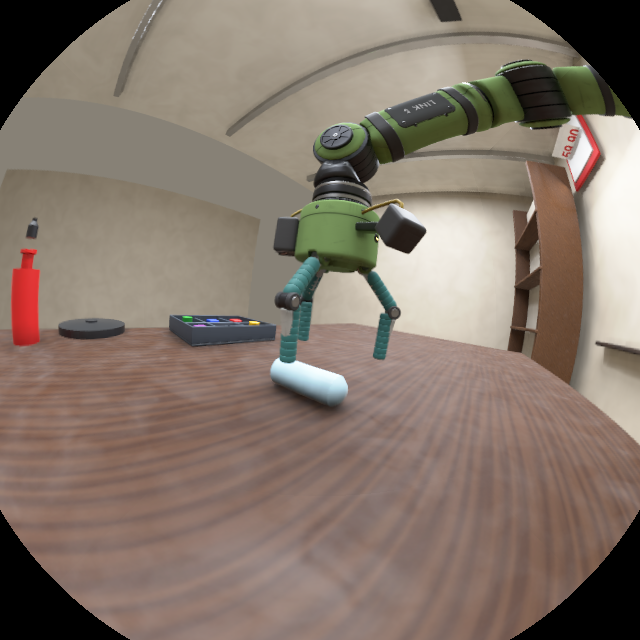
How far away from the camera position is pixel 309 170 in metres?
3.046

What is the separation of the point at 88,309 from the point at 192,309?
2.627 metres

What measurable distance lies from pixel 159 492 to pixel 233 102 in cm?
293.8

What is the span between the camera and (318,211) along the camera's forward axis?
0.183m

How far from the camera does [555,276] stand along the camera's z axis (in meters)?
1.022

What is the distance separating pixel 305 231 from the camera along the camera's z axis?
0.193m

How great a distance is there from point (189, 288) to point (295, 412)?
5.603 m

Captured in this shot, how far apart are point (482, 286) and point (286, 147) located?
3411 mm

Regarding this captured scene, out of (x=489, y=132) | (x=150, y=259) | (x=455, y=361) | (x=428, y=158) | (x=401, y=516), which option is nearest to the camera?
(x=401, y=516)

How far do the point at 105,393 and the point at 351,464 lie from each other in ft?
0.799

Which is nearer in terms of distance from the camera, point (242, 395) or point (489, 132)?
point (242, 395)

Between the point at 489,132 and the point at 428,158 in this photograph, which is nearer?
the point at 489,132

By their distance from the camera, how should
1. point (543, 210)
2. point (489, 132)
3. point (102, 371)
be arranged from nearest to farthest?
point (102, 371) < point (543, 210) < point (489, 132)

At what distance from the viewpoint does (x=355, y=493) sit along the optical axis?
0.108 metres

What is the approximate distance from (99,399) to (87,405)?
0.017 m

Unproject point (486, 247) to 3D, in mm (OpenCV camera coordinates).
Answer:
(2475, -1078, 2572)

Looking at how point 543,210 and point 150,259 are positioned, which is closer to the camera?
point 543,210

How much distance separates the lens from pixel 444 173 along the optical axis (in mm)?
2402

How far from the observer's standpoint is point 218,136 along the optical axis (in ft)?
6.777

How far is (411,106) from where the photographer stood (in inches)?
5.84

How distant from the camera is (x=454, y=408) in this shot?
23.4cm

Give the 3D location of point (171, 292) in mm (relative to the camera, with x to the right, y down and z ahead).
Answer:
(-3458, -640, 4409)

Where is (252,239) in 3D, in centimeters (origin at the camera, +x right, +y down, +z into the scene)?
(-195.2, -232.8, 600.6)
